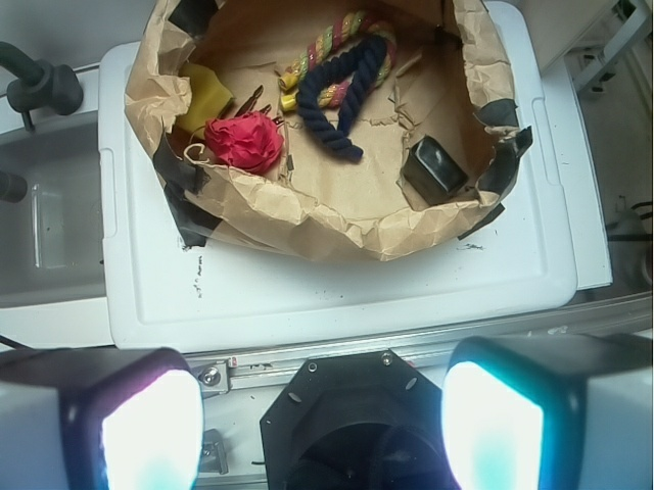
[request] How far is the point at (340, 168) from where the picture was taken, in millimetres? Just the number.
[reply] 292
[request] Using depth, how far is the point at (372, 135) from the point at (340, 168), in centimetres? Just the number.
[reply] 4.2
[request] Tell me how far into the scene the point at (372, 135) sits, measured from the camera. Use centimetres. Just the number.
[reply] 29.4
